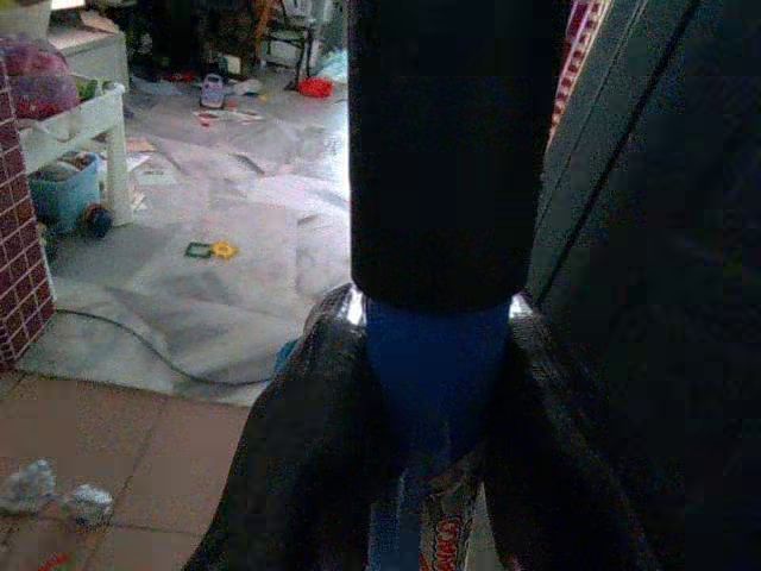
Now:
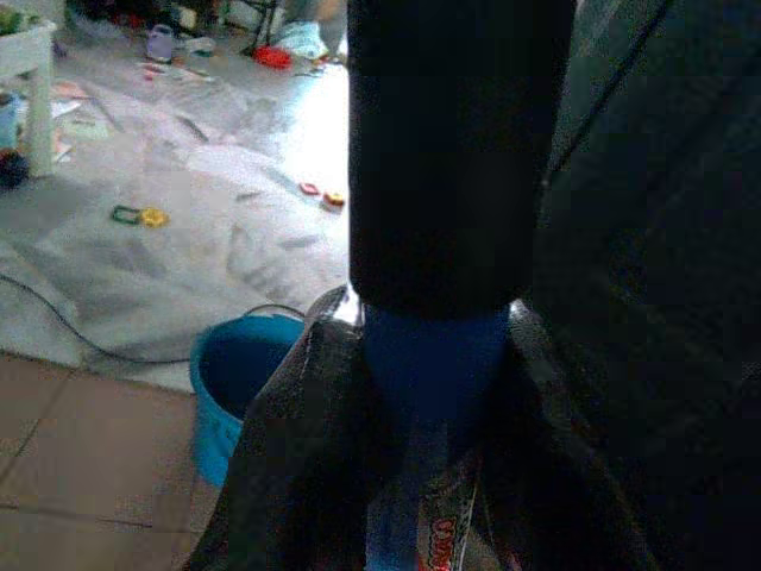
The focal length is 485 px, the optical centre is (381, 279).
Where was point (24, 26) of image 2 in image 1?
[99, 91]
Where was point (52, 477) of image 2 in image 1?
[161, 497]
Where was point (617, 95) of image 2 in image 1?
[680, 50]
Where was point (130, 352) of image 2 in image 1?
[216, 376]
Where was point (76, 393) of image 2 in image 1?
[173, 418]
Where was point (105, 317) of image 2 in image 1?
[191, 345]
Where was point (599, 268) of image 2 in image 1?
[683, 235]
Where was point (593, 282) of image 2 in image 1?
[678, 251]
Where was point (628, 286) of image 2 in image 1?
[719, 249]
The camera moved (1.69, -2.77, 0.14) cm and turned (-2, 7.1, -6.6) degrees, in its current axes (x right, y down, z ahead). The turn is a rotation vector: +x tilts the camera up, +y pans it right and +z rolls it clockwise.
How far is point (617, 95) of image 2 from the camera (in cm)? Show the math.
In image 1: (680, 50)
Lens distortion: small
Corrected for the turn = (680, 50) rotated by (2, -7.1, 6.6) degrees = (630, 76)
Shift in y = 76 - 95 = -19 px
Pixels from centre = 76 - 279 = -203 px
Depth = (focal length * move down - pixels from centre * move ahead) / shift = (485 * (-2.77) - (-203) * 0.14) / (-19) = (-1343.45 - (-28.42)) / (-19) = -1315.03 / (-19) = 69.2 cm
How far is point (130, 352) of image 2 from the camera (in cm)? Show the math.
In image 1: (216, 376)
Lens distortion: small
Corrected for the turn = (216, 376) rotated by (2, -7.1, 6.6) degrees = (137, 339)
Shift in y = 339 - 352 = -13 px
Pixels from centre = 339 - 279 = 60 px
Depth = (focal length * move down - pixels from centre * move ahead) / shift = (485 * (-2.77) - 60 * 0.14) / (-13) = (-1343.45 - 8.4) / (-13) = -1351.85 / (-13) = 104.0 cm
